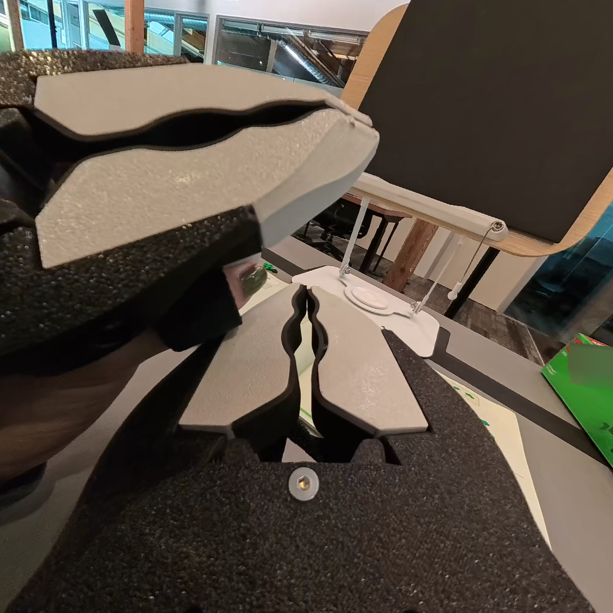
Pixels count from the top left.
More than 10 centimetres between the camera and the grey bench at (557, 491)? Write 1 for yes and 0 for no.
1

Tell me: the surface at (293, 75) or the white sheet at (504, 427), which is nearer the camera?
The white sheet at (504, 427).

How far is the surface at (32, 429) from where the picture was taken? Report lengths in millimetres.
70 millimetres.

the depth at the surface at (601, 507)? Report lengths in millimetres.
209 millimetres.

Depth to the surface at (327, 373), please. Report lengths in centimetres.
7.8 centimetres.

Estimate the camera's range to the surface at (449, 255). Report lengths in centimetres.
332.3 centimetres.

